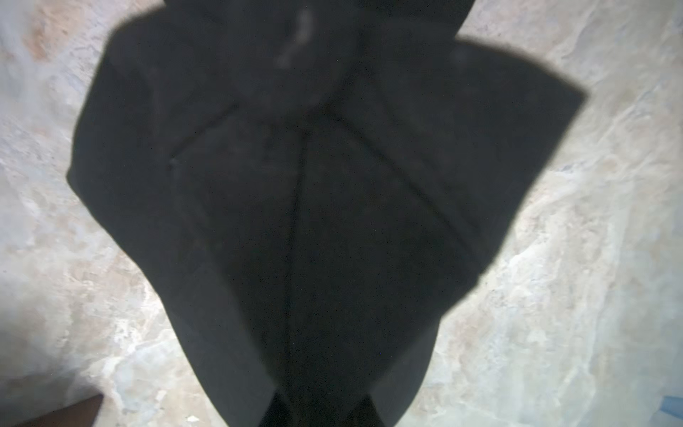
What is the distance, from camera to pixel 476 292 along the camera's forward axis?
16.2 cm

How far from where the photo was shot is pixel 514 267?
0.519 feet

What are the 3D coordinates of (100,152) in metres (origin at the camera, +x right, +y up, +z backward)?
(-0.114, 0.029, -0.121)

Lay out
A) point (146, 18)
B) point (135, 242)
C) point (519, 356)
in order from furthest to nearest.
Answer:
1. point (519, 356)
2. point (135, 242)
3. point (146, 18)

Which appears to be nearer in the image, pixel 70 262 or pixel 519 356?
pixel 70 262

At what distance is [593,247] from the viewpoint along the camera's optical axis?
157 mm

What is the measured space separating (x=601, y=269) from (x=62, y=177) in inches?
13.22

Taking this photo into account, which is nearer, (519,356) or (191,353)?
(191,353)

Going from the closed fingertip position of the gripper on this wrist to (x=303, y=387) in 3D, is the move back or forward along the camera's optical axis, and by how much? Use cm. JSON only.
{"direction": "back", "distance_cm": 1.7}

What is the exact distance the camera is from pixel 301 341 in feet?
0.311

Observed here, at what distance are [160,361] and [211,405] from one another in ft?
0.164

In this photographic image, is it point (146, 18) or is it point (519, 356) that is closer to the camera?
point (146, 18)

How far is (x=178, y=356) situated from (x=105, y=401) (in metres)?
0.070

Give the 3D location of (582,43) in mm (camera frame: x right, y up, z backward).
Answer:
(134, 82, -125)

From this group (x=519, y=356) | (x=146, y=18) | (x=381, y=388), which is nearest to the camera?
(x=146, y=18)

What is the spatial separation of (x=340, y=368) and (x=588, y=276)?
19.0cm

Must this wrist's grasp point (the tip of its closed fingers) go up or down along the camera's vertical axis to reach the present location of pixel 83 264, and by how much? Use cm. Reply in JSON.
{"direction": "up", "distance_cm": 2.2}

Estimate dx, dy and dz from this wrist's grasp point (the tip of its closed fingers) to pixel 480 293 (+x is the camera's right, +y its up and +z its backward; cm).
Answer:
(10.4, 0.0, -6.7)

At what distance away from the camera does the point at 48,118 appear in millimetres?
123

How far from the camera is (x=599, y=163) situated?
14.2cm

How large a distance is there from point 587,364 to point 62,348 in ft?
1.244

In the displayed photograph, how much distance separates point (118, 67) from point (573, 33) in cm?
22.8

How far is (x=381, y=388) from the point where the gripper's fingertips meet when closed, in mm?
87

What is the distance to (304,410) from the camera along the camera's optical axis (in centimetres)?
7.3

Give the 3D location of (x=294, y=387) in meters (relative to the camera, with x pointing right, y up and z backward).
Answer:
(-0.010, -0.050, -0.073)

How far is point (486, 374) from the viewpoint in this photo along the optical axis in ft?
0.597

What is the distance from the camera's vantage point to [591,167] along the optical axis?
0.467ft
